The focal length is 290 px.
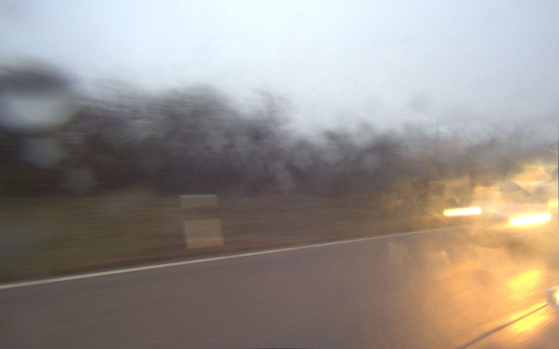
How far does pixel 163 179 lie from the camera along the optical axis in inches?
367

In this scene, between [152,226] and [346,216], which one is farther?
[346,216]

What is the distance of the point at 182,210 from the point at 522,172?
86.7 ft

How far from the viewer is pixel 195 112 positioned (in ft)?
33.8

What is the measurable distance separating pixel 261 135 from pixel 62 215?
25.0 ft

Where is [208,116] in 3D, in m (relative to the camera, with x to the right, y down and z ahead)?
(-2.76, -2.17, 10.79)

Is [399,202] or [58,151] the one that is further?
[399,202]

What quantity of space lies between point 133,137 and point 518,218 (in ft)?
36.3

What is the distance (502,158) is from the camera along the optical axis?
804 inches

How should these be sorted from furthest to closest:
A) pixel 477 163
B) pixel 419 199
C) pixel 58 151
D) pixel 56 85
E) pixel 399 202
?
1. pixel 477 163
2. pixel 419 199
3. pixel 399 202
4. pixel 56 85
5. pixel 58 151

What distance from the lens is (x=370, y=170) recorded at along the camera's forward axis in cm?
1457

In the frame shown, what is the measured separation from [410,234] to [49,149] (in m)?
10.1

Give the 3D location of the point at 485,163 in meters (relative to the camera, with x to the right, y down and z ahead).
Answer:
(14.51, -0.90, 20.40)

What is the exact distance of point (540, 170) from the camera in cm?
2359

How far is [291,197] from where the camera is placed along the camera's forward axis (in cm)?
1057

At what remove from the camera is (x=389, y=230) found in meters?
7.76

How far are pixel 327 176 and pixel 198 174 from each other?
5.57m

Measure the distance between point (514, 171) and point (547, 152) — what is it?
6437mm

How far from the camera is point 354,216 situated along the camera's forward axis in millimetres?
10595

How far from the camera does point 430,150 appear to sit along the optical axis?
16.5m

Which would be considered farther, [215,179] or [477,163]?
[477,163]

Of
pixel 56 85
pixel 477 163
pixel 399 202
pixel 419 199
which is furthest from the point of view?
pixel 477 163

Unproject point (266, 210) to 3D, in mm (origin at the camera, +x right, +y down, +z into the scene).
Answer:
(-496, 1078, 9482)
